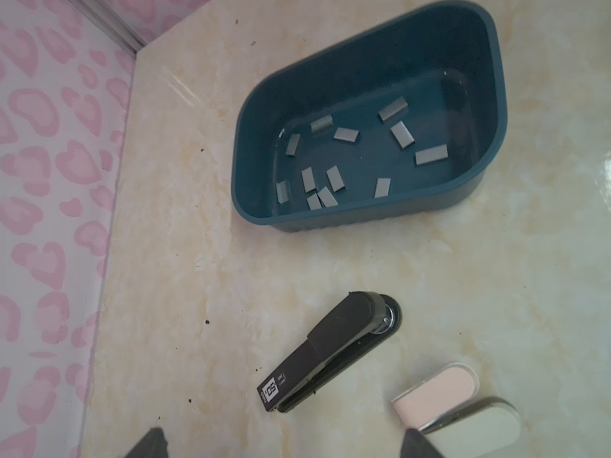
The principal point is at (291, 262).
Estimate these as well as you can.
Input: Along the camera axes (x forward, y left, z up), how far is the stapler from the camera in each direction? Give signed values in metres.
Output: (0.247, -0.062, -0.043)
